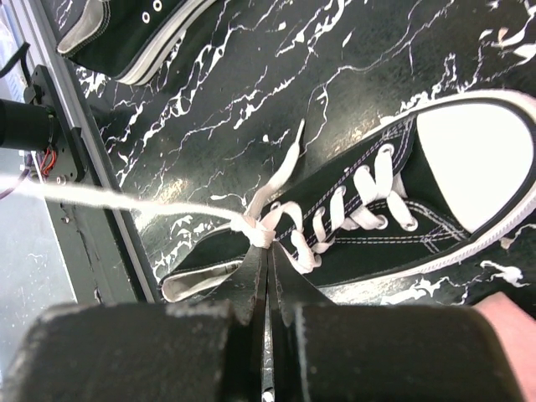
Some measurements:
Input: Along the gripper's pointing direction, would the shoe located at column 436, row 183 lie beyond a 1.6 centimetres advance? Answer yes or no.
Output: Yes
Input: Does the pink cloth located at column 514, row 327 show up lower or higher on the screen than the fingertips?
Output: Lower
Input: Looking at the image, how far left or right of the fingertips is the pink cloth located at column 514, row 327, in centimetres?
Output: 12.6 centimetres right
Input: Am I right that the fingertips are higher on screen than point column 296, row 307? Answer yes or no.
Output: Yes
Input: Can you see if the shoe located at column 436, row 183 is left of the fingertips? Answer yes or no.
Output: No
